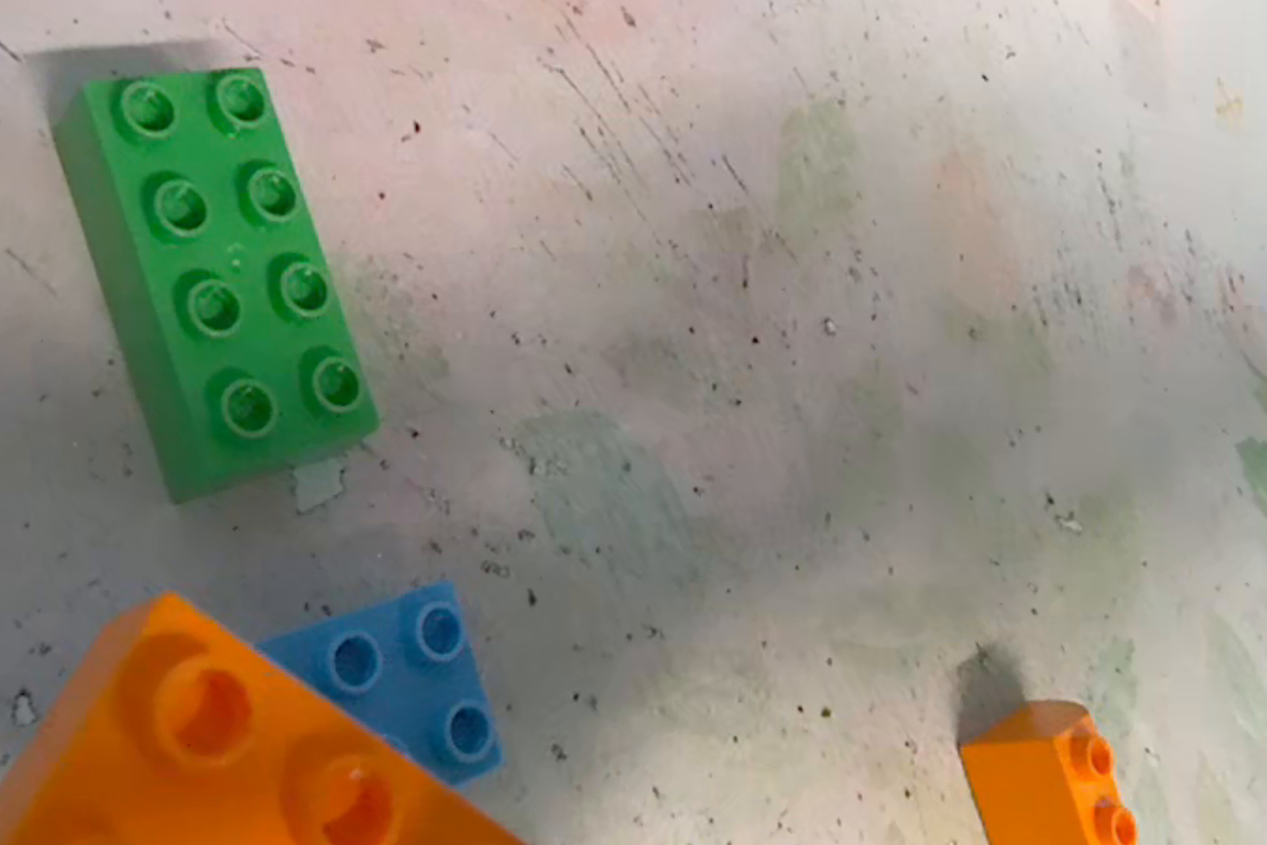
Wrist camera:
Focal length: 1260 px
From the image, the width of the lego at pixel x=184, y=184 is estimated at 3.5 centimeters.
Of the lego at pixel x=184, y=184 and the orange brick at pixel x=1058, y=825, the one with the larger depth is the orange brick.
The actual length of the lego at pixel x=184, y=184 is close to 6.4 centimeters.
